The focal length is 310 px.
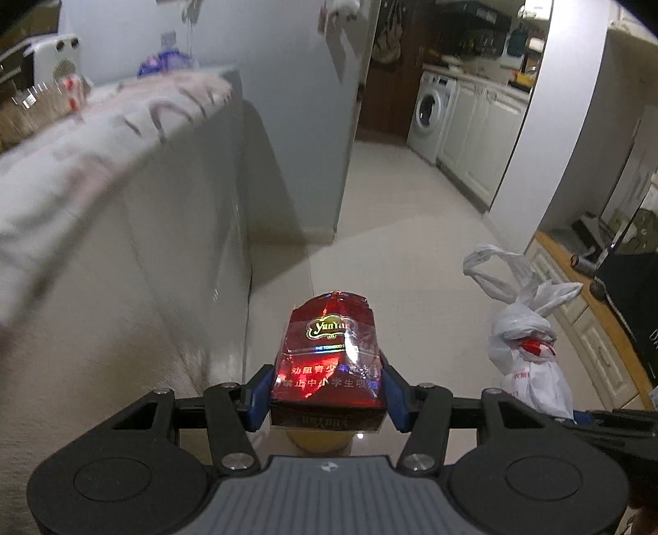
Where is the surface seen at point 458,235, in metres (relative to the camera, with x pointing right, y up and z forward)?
(0.727, 0.376, 1.605)

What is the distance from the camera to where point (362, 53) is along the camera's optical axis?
781 mm

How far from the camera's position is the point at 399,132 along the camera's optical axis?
112.37 inches

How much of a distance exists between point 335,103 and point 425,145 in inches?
73.34

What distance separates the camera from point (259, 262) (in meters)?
1.197

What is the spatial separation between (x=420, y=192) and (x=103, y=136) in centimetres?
204.8

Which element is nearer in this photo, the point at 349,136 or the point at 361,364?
the point at 361,364

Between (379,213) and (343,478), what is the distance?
65.75 inches

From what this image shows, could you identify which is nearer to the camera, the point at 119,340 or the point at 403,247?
the point at 119,340

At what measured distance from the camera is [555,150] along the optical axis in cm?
109.3

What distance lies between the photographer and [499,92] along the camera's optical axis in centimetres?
139.7

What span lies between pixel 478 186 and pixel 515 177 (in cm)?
39.0

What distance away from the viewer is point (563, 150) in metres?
1.042

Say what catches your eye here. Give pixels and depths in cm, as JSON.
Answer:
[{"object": "crumpled red cigarette pack", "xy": [329, 354], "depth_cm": 13.5}]

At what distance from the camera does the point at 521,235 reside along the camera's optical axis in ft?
4.748

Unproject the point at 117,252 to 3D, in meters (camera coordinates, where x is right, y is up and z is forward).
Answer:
(-0.138, 0.032, 0.164)

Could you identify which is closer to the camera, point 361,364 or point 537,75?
point 361,364

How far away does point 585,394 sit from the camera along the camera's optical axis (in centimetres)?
94.1
